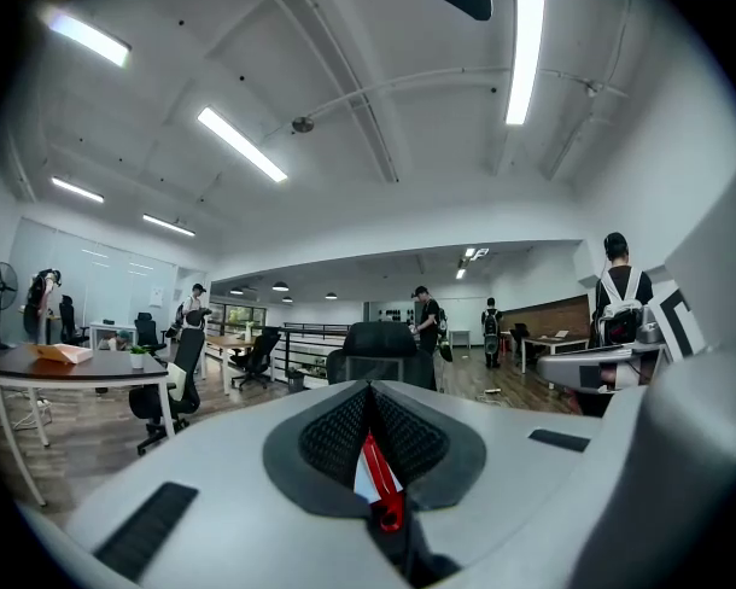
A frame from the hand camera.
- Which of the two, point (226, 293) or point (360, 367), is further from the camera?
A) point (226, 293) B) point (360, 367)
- A)
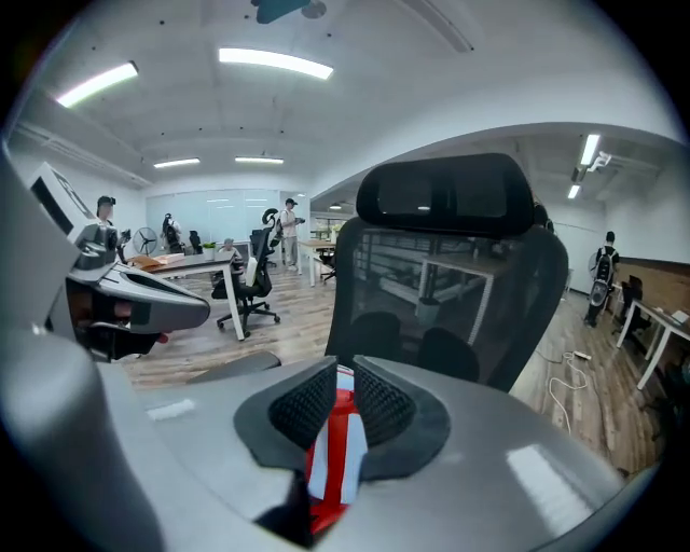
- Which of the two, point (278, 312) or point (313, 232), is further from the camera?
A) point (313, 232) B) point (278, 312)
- A)
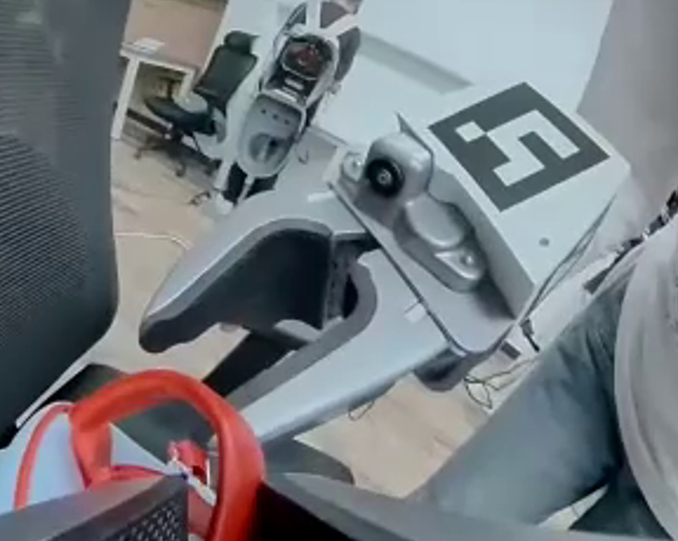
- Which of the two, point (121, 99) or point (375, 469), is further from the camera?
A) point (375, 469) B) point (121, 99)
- B)
